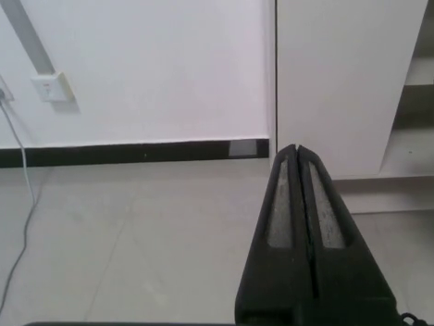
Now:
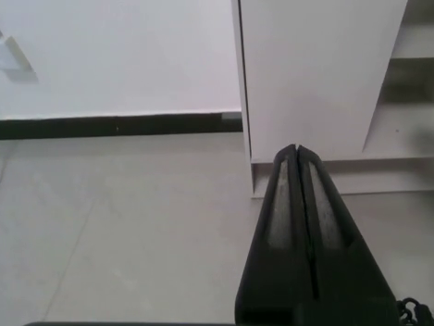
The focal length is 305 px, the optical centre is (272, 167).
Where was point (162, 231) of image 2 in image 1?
[191, 248]
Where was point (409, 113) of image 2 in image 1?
[420, 137]
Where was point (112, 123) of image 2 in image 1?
[142, 150]
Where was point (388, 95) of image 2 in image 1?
[400, 121]
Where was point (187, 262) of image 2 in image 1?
[216, 278]
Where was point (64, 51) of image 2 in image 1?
[106, 84]
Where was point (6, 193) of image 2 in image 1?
[42, 214]
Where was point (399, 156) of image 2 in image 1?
[414, 174]
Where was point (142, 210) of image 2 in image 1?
[171, 229]
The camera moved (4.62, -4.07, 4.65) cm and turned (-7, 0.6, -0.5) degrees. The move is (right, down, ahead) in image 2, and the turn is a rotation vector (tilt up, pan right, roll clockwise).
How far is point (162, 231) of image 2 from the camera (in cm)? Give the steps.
Match in image 1: (191, 248)
Lens distortion: small
Corrected for the turn = (191, 248) rotated by (7, -0.6, 0.5) degrees = (189, 209)
Disparity in x = 189 - 162 = 27 px
Pixels from centre = 189 - 272 = -83 px
Depth = (focal length * move right - pixels from centre * move ahead) / disparity = (305 * 4.62 - (-83) * 4.65) / 27 = (1409.1 - (-385.95)) / 27 = 1795.05 / 27 = 66.5 cm
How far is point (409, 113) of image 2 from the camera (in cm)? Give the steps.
Match in image 1: (420, 137)
Lens distortion: small
Corrected for the turn = (420, 137) rotated by (7, -0.6, 0.5) degrees = (419, 100)
Disparity in y = 100 - 113 = -13 px
Pixels from centre = 100 - 167 = -67 px
Depth = (focal length * move down - pixels from centre * move ahead) / disparity = (305 * (-4.07) - (-67) * 4.65) / (-13) = (-1241.35 - (-311.55)) / (-13) = -929.8 / (-13) = 71.5 cm
